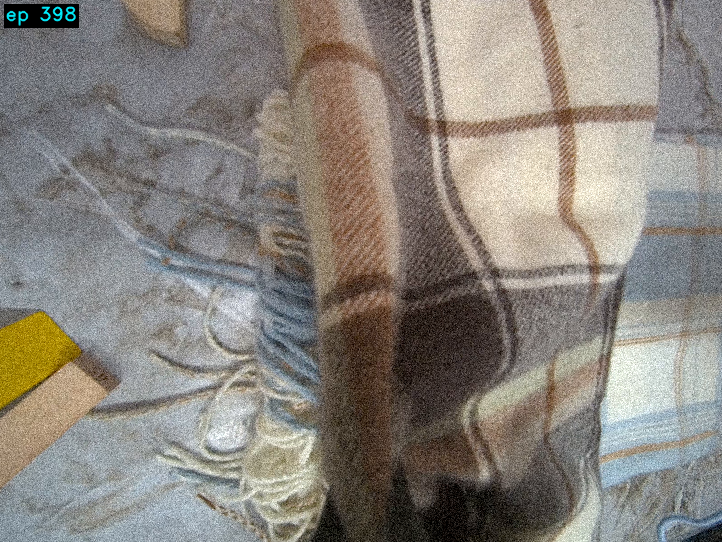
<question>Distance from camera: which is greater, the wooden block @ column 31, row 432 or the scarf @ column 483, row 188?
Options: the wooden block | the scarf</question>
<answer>the wooden block</answer>
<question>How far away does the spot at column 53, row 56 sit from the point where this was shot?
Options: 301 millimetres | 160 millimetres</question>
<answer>160 millimetres</answer>
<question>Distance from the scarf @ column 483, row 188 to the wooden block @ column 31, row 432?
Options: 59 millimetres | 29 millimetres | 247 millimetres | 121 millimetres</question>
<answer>247 millimetres</answer>
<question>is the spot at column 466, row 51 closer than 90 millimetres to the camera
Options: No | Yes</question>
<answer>No</answer>
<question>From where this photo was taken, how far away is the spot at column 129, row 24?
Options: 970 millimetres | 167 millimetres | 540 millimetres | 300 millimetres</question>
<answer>167 millimetres</answer>
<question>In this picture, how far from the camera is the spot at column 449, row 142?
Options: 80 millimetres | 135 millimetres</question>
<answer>135 millimetres</answer>
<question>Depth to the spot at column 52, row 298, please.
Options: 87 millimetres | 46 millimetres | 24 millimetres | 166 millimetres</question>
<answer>166 millimetres</answer>
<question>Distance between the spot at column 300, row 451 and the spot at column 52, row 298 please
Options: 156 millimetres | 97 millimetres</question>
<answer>156 millimetres</answer>
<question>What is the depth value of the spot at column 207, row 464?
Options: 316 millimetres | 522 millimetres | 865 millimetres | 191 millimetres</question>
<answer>191 millimetres</answer>
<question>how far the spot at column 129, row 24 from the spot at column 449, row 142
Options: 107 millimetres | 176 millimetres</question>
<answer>176 millimetres</answer>
